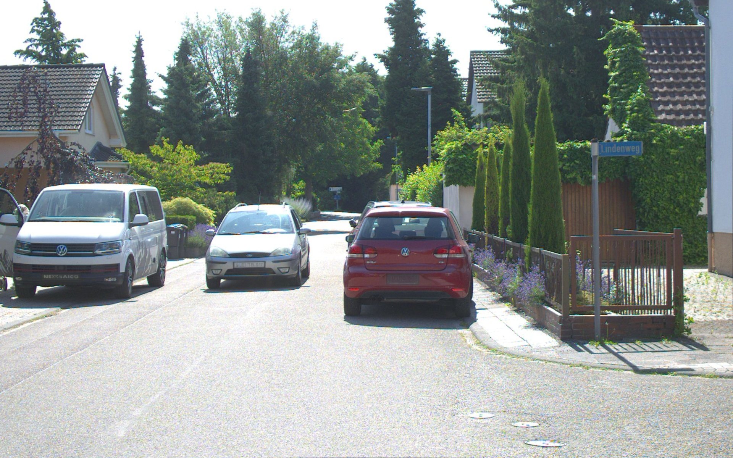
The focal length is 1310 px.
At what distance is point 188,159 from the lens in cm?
4887

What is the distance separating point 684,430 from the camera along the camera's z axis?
8.98 meters

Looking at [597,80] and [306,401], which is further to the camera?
[597,80]

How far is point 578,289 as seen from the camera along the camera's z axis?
14.3 metres

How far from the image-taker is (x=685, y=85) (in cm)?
2971

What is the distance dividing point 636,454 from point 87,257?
571 inches

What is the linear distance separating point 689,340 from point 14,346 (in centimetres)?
756

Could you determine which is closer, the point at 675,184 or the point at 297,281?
the point at 297,281

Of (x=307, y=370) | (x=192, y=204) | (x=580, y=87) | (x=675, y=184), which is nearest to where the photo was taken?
(x=307, y=370)

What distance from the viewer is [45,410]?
10.1 meters

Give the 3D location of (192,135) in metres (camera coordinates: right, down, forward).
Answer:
(-7.79, -4.02, 59.36)

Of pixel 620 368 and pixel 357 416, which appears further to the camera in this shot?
pixel 620 368

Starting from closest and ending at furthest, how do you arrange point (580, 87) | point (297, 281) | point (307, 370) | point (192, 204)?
point (307, 370) → point (297, 281) → point (192, 204) → point (580, 87)

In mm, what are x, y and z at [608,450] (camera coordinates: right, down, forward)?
(1535, 1410, 8214)

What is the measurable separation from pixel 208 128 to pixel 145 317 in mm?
41634

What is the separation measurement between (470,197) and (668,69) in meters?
5.53

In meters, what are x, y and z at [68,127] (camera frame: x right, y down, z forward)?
(-9.90, -3.22, 43.87)

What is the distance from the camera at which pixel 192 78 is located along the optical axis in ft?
195

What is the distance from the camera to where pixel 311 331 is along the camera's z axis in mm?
15661

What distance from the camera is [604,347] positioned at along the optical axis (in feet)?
45.4

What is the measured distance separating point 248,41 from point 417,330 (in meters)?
50.8

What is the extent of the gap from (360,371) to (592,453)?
423cm

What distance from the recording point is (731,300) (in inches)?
726
